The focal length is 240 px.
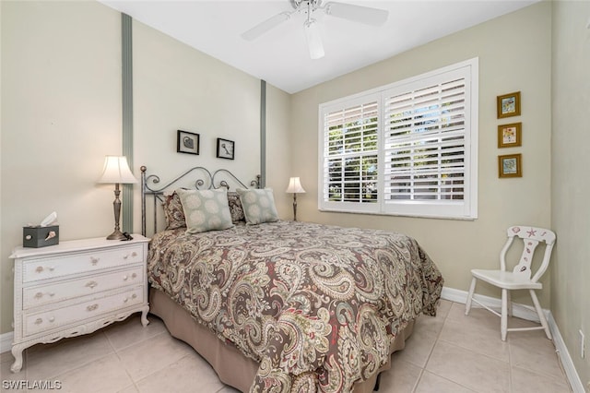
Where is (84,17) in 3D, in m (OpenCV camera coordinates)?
(-1.80, -1.54, 2.07)

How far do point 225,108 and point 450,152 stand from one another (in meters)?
2.69

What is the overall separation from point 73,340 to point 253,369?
5.33ft

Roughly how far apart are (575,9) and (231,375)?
3004 millimetres

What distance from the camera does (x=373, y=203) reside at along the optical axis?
3.12 m

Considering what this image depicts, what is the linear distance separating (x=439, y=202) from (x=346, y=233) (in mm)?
1347

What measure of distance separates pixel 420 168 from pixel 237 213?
2.12 m

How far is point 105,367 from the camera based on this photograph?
1541 mm

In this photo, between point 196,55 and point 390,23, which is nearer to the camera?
point 390,23

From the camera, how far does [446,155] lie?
257 cm

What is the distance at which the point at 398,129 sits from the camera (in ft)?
9.47

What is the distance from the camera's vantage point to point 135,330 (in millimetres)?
1978

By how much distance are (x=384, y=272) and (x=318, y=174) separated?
247 cm

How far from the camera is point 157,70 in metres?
2.51

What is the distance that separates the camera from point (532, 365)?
1.56m

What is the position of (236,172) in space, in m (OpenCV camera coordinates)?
(-0.80, -0.33, 3.29)

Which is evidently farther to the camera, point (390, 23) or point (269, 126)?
point (269, 126)

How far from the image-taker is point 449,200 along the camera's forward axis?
2572 mm

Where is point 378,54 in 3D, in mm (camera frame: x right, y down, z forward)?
(1010, -1713, 2922)

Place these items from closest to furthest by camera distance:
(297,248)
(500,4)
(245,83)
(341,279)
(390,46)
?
(341,279) → (297,248) → (500,4) → (390,46) → (245,83)

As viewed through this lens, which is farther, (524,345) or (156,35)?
(156,35)

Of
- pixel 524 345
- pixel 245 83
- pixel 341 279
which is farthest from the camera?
pixel 245 83

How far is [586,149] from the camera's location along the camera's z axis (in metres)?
1.29
